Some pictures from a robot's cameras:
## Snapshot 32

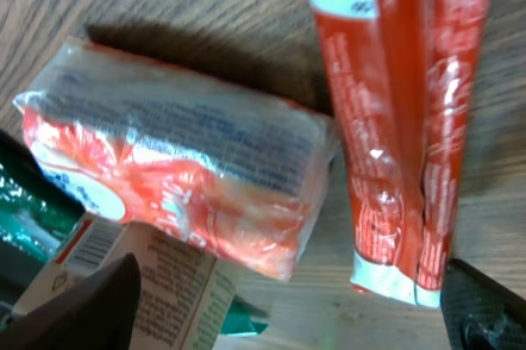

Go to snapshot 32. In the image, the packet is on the left.
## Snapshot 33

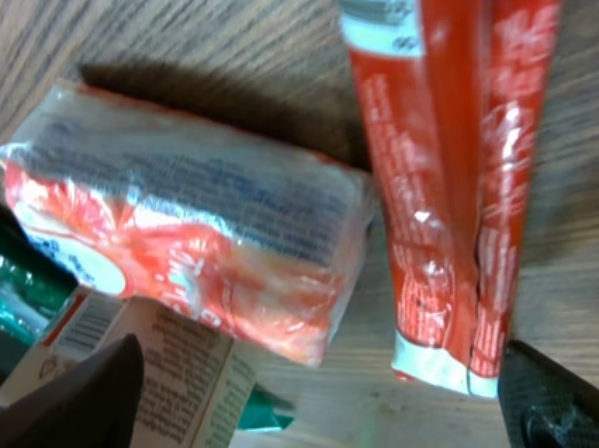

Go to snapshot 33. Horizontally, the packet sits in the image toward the left.
